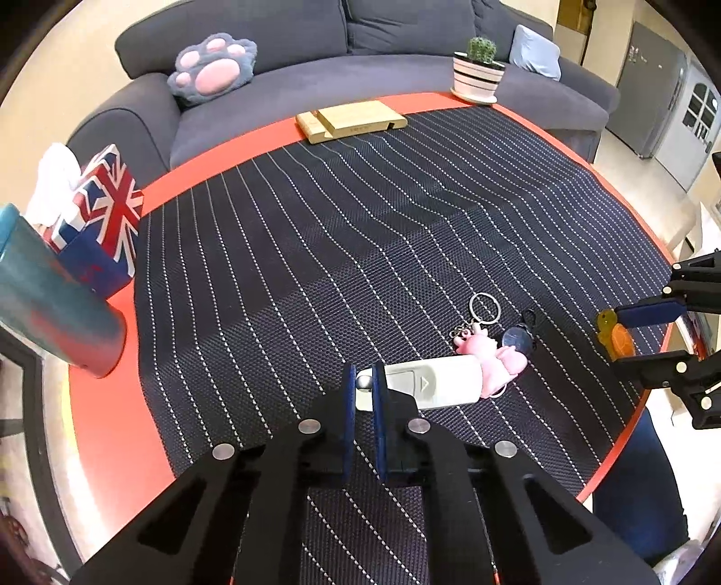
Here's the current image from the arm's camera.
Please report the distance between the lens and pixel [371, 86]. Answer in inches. 19.6 inches
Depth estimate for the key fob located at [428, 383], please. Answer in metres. 0.117 metres
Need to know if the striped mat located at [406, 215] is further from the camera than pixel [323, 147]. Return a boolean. false
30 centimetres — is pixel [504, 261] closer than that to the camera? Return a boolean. true
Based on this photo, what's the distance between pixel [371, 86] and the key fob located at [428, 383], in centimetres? 66.1 centimetres
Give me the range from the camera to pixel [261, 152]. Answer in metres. 0.283 metres
